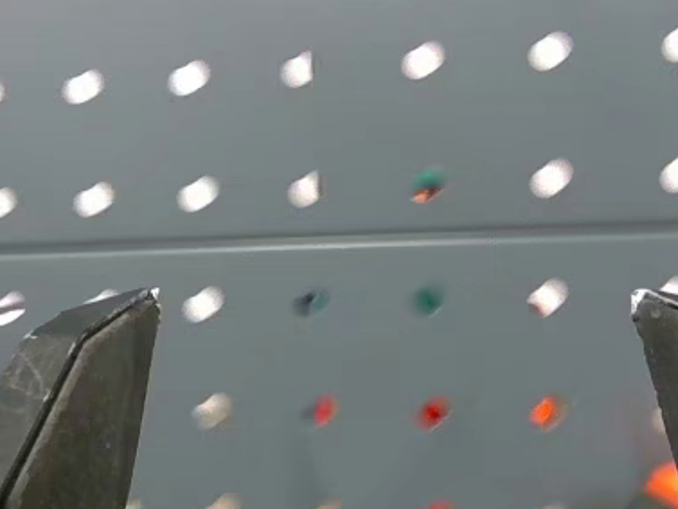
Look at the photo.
Work out how far the spot at (x=76, y=326) is from the camera's viewpoint. Report lengths in inches. Leave out the unit. 3.3
Is distance camera to the spot at (x=216, y=506) smaller than 5 inches? Reply YES or NO. NO
Taking 3 inches as the threshold, is the spot at (x=562, y=56) beyond it from the camera? Reply YES or NO. YES
Range to the spot at (x=436, y=392), in inches? Leave out the unit. 6.5
how far away is the spot at (x=536, y=315) from the camera in this shot
Report lengths in inches. Leave out the unit. 6.3
